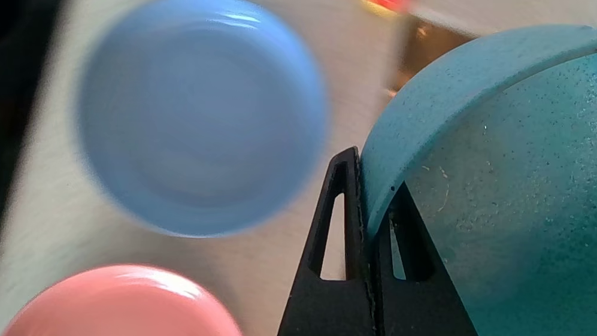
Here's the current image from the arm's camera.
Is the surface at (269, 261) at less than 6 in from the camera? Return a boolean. False
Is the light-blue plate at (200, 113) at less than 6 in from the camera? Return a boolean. False
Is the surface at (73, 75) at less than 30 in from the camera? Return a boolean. True
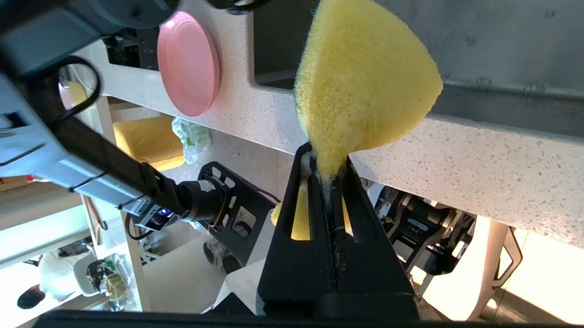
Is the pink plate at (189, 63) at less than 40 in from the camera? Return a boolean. True
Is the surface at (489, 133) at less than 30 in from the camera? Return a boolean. True
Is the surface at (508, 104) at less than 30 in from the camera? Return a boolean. True
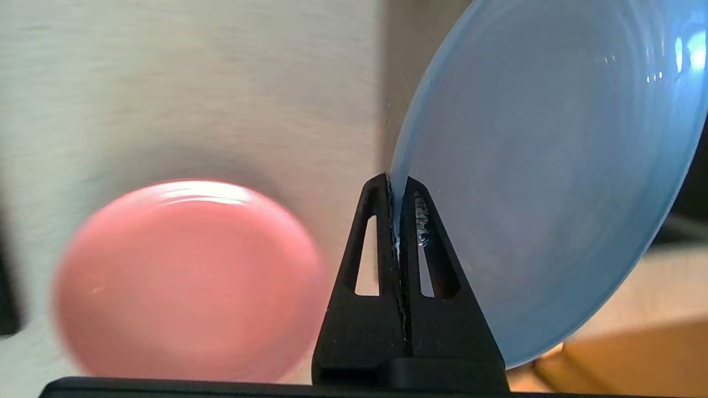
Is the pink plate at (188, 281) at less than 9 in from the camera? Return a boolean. False
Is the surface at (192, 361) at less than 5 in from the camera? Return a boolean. False
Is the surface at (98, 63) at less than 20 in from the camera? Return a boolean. True
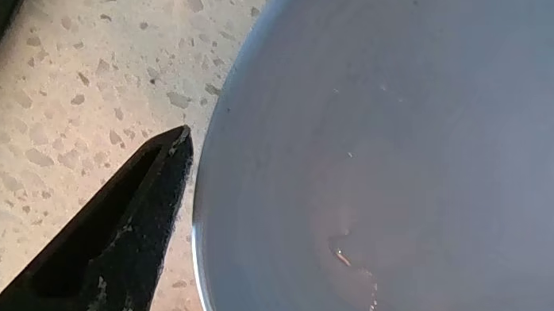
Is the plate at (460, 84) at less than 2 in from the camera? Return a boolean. False
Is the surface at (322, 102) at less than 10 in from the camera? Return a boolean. True
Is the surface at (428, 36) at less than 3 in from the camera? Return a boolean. False
